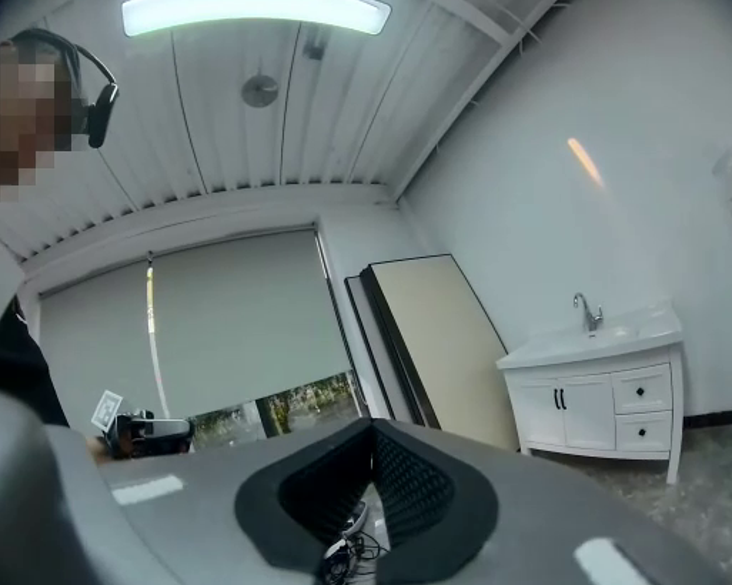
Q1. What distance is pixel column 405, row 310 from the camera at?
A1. roughly 5.3 ft

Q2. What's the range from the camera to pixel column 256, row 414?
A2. roughly 5.4 ft

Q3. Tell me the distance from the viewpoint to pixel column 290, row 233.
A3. roughly 7.5 ft

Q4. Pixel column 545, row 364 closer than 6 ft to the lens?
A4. yes

